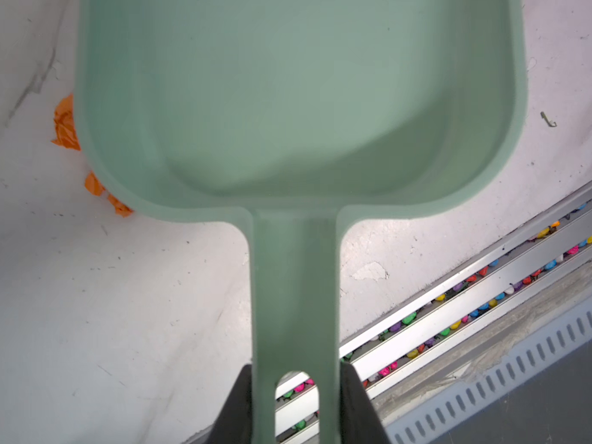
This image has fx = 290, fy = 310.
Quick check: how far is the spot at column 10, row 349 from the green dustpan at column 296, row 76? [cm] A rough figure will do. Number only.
28
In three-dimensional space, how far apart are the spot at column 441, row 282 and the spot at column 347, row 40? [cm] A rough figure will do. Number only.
21
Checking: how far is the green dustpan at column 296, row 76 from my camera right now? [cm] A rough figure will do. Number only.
12
